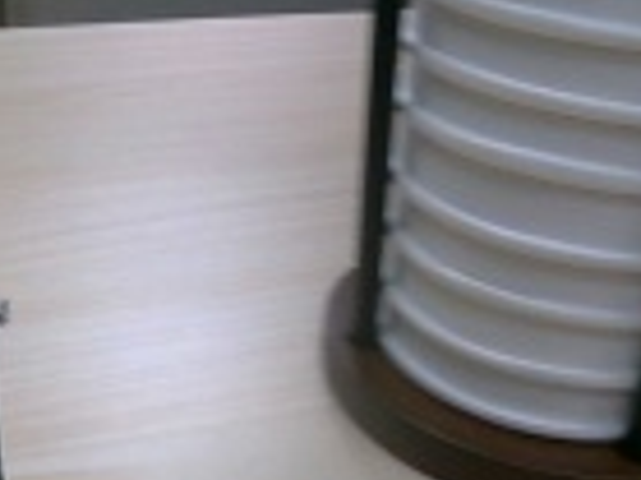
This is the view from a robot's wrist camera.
Operator: Depth to the point at (39, 6), please. (in centimeters) Answer in JSON.
Robot: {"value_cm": 159}
Operator: Camera distance of the point at (62, 380), in centimeters? Answer in JSON.
Robot: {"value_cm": 23}
Operator: Camera distance of the point at (468, 113), in centimeters? Answer in JSON.
Robot: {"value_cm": 19}
Operator: depth of the point at (219, 246)
(in centimeters) Answer in JSON.
Robot: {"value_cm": 29}
Operator: Guess how far the point at (486, 385) is from the lens. (in centimeters) Answer in JSON.
Robot: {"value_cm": 20}
